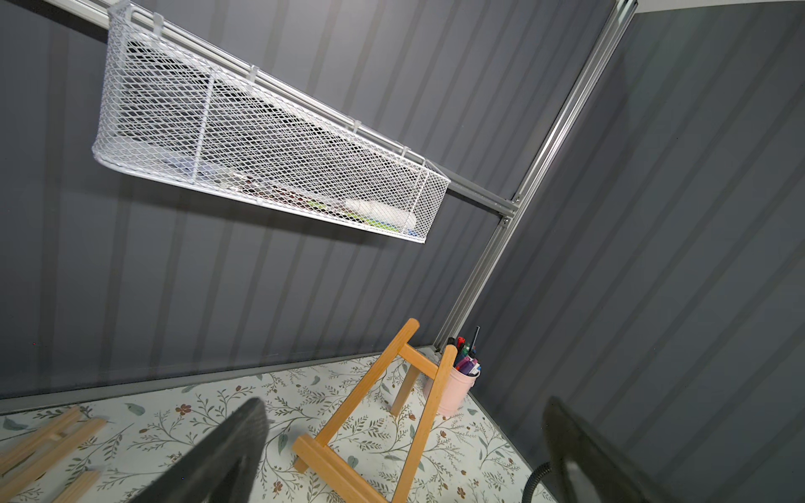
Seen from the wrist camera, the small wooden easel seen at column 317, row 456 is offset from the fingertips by 12.0 cm to the left.
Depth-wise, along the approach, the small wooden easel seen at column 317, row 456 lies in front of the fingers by 17.0 cm.
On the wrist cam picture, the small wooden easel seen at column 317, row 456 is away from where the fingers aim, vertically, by 33.3 cm down.
